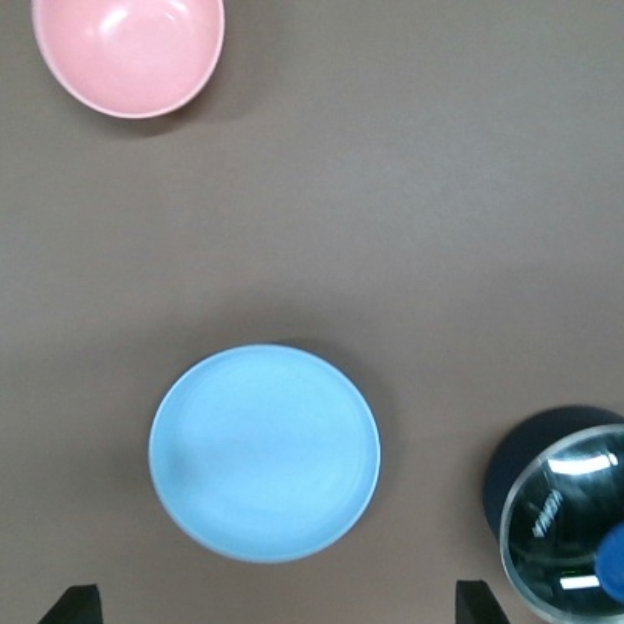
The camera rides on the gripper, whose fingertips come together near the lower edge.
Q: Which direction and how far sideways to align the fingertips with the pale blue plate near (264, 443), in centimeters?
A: Best guess: 3.4 cm to the left.
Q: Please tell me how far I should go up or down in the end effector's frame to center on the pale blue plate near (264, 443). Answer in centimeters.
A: It's 4.3 cm down in the gripper's frame.
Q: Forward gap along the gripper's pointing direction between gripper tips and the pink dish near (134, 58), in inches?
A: The pink dish near (134, 58) is 13.1 in ahead.
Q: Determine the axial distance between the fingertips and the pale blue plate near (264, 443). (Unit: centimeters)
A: Roughly 36.8 cm ahead of the tips.
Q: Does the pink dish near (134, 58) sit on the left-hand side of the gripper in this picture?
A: yep
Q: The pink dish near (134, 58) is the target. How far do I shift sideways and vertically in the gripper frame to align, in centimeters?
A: You'd move 12.9 cm to the left and 26.8 cm up.
